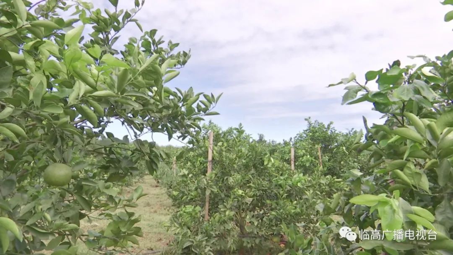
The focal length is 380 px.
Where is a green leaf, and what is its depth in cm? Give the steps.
Location: (390, 217)
Edge pixels: (388, 202), (392, 239)
Size in pixels = sqrt((392 - 388)**2 + (239 - 202)**2) = 37 px
Physical size ~ 6.5 cm
Depth = focal length * physical size / size in pixels = 380 * 6.5 / 37 = 66.8 cm
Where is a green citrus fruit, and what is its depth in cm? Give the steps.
Location: (57, 174)
Edge pixels: (44, 175), (72, 173)
Size in pixels = sqrt((72 - 44)**2 + (175 - 173)**2) = 28 px
Physical size ~ 7.3 cm
Depth = focal length * physical size / size in pixels = 380 * 7.3 / 28 = 99.1 cm
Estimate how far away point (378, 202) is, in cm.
68.6
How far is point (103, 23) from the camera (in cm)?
145.6
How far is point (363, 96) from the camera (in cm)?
88.5
